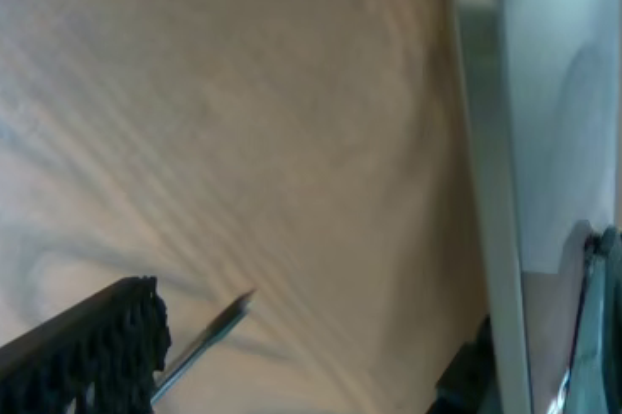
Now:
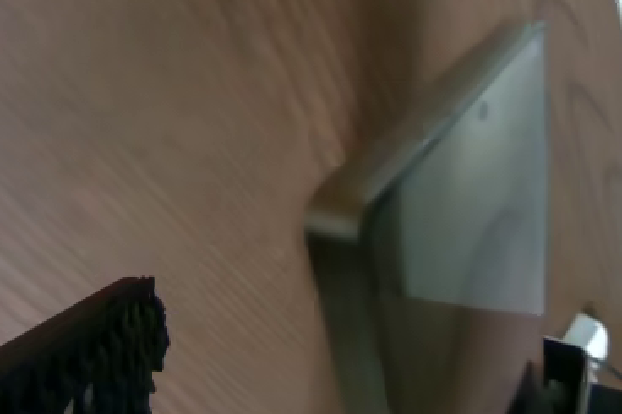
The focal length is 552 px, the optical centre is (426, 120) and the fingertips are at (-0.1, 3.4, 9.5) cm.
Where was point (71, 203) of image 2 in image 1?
[200, 96]
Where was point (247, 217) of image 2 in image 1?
[345, 124]
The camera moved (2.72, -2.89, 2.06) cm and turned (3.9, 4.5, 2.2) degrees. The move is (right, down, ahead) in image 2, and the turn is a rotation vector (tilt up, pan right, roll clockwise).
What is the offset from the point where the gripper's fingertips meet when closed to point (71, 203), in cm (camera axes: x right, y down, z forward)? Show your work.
In image 1: (200, 96)
Lens distortion: small
With the camera's turn undone = (200, 96) rotated by (-3.9, -4.5, -2.2) degrees = (148, 143)
Disparity in x = 148 - 71 = 77 px
Pixels from centre = 148 - 426 = -278 px
Depth = (focal length * move right - pixels from centre * move ahead) / disparity = (552 * 2.72 - (-278) * 2.06) / 77 = (1501.44 - (-572.68)) / 77 = 2074.12 / 77 = 26.9 cm
Right of the camera: about -17.5 cm
Down from the camera: about 4.1 cm
From the fingertips = (right, down, depth) - fingertips = (-17.5, 4.1, 26.9) - (-0.1, 3.4, 9.5) = (-17.4, 0.7, 17.4) cm
Is that point where the fingertips would close? no
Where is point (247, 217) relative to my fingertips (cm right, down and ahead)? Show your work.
In image 1: (345, 124)
Lens distortion: small
With the camera's turn undone = (345, 124) rotated by (-3.9, -4.5, -2.2) degrees = (301, 166)
Disparity in x = 301 - 247 = 54 px
Pixels from centre = 301 - 426 = -125 px
Depth = (focal length * move right - pixels from centre * move ahead) / disparity = (552 * 2.72 - (-125) * 2.06) / 54 = (1501.44 - (-257.5)) / 54 = 1758.94 / 54 = 32.6 cm
Right of the camera = (x - centre x) * depth / focal length = (247 - 426) * 32.6 / 552 = -10.6 cm
Down from the camera = (y - centre y) * depth / focal length = (217 - 120) * 32.6 / 552 = 5.7 cm
From the fingertips = (right, down, depth) - fingertips = (-10.6, 5.7, 32.6) - (-0.1, 3.4, 9.5) = (-10.5, 2.3, 23.1) cm
Is that point where the fingertips would close? no
